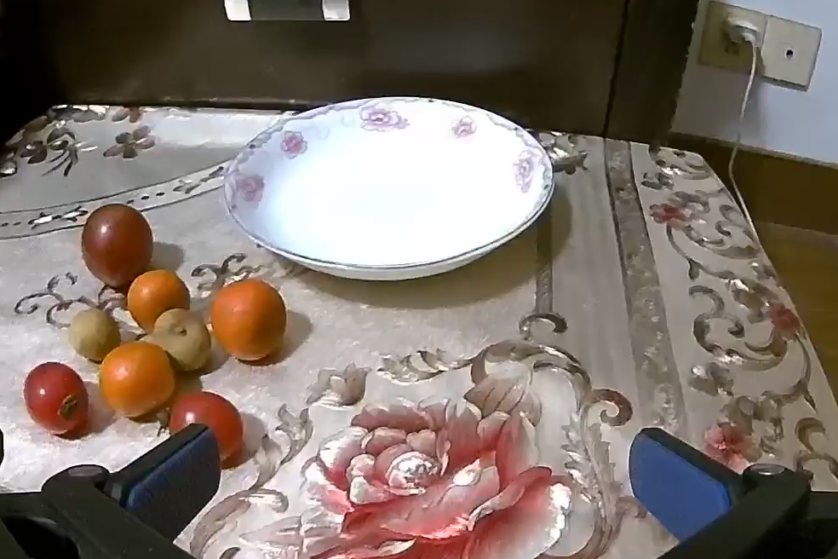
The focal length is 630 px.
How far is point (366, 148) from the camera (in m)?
0.394
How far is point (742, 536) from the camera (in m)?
0.068
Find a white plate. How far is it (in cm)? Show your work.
Location: (374, 188)
Opposite edges: (224, 188), (552, 188)
Size in the image = 552 − 224 = 328 px
True size ≈ 17.4 cm
Distance = focal length × true size ÷ size in the image = 630 × 17.4 ÷ 328 = 33.4 cm
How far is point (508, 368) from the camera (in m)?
0.270
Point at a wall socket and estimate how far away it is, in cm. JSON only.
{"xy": [790, 49], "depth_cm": 70.5}
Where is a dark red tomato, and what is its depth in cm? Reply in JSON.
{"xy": [52, 392], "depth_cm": 22.1}
